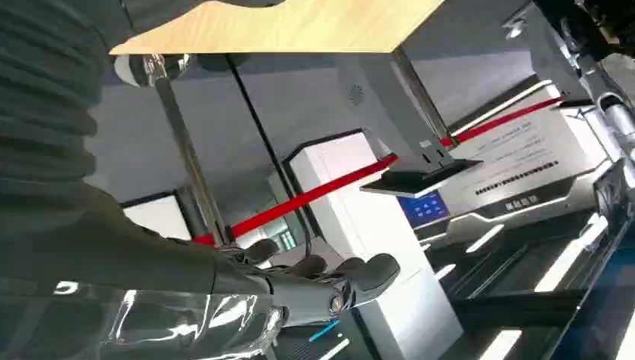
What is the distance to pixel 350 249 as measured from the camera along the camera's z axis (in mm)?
3591

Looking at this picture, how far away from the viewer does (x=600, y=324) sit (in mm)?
2619

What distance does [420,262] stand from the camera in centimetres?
389.8

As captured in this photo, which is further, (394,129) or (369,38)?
(394,129)

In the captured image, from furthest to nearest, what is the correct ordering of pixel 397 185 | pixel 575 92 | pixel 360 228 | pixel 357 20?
1. pixel 360 228
2. pixel 575 92
3. pixel 397 185
4. pixel 357 20

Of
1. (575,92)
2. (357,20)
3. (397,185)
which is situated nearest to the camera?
(357,20)

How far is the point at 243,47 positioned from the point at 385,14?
23.7 centimetres

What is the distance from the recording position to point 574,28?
5.609ft

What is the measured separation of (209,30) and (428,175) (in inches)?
45.10

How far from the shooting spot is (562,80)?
9.393 ft

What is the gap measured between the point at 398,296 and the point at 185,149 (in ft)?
9.848

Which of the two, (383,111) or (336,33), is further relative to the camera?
(383,111)

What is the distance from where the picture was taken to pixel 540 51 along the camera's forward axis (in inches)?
115.26

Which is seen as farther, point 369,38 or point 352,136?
point 352,136

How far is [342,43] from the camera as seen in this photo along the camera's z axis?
0.529 metres

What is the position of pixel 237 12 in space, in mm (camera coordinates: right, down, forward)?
(-87, -183, 357)

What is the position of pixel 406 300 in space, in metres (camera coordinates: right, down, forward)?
(0.984, 1.337, 3.594)

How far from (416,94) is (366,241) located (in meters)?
2.065

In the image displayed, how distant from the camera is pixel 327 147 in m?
3.872

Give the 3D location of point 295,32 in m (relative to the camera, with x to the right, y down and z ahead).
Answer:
(-0.030, -0.199, 0.442)

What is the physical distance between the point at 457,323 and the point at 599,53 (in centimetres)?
314.6

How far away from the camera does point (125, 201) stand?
2.934 metres

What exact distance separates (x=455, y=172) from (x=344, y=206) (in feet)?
7.817
